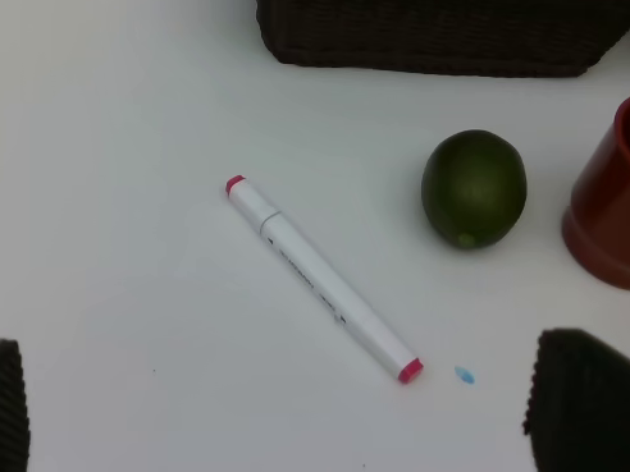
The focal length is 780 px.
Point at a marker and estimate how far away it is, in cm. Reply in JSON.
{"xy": [354, 312], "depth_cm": 43.0}
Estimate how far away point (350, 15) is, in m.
0.510
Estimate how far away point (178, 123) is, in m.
0.521
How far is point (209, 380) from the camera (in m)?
0.410
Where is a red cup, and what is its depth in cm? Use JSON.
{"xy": [612, 215], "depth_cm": 42.5}
